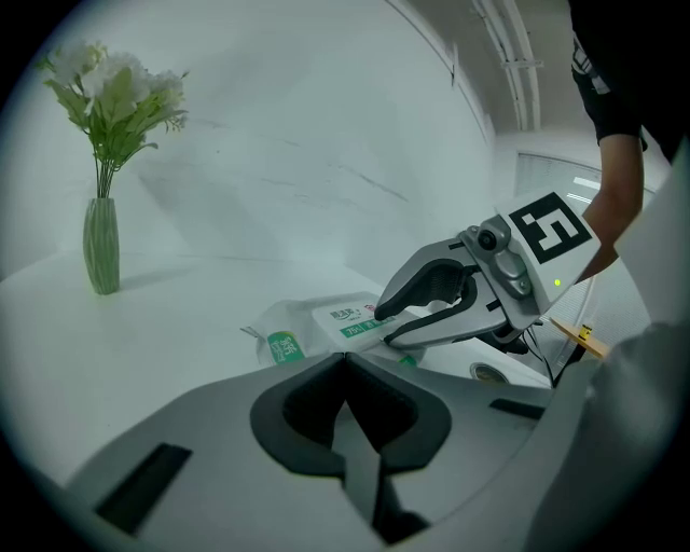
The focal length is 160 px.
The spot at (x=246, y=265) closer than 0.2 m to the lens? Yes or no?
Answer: No.
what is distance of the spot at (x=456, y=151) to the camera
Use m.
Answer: That's 0.868 m.
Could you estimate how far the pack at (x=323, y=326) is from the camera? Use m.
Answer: Estimated at 0.138 m.
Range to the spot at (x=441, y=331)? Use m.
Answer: 0.111 m, roughly.
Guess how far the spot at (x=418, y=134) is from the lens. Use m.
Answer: The depth is 0.622 m.
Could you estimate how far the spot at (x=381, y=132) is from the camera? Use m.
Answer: Depth: 0.509 m.
